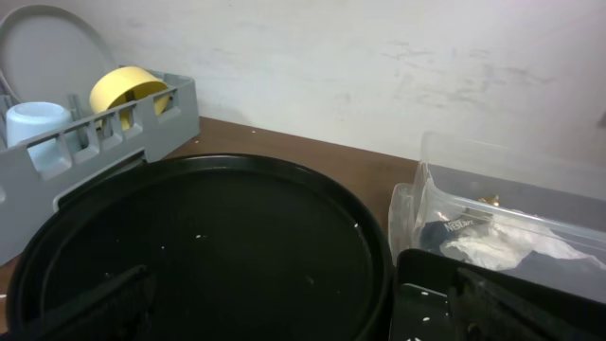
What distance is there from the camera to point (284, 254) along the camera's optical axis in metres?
0.339

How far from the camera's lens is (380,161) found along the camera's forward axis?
586 millimetres

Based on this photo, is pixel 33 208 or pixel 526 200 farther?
pixel 526 200

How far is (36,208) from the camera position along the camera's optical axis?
311mm

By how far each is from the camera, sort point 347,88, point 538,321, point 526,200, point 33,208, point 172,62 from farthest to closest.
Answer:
point 172,62 → point 347,88 → point 526,200 → point 33,208 → point 538,321

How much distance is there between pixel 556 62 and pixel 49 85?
2.579 feet

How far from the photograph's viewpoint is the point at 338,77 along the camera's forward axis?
0.576 meters

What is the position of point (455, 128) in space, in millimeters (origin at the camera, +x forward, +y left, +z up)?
(566, -287, 77)

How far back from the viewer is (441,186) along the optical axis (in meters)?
0.462

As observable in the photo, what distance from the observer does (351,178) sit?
51.8 centimetres

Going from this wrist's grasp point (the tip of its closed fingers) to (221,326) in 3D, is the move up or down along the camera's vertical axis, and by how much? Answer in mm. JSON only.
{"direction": "down", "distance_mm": 97}

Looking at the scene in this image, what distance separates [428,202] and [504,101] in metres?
0.353

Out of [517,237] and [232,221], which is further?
[232,221]

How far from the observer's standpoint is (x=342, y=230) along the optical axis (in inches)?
15.12

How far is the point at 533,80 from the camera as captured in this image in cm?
50.1

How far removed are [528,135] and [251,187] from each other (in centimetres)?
49.3

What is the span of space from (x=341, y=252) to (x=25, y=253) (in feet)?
1.017

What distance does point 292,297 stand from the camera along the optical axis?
11.46 inches

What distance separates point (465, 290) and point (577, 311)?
0.997 feet

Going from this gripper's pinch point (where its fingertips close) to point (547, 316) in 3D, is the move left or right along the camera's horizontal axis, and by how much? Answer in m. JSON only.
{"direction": "right", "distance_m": 0.052}

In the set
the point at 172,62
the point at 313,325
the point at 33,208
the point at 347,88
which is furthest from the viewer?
the point at 172,62

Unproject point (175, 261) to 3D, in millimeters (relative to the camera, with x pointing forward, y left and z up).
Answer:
(313, 127, -94)

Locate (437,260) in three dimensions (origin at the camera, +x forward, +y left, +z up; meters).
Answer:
(0.305, -0.137, -0.090)

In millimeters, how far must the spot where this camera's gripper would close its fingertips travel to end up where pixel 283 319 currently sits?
201

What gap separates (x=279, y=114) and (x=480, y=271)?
457 millimetres

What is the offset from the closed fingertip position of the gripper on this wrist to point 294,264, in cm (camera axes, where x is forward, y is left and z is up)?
(23.2, 0.6, -6.6)

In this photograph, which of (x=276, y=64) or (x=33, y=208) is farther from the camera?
(x=276, y=64)
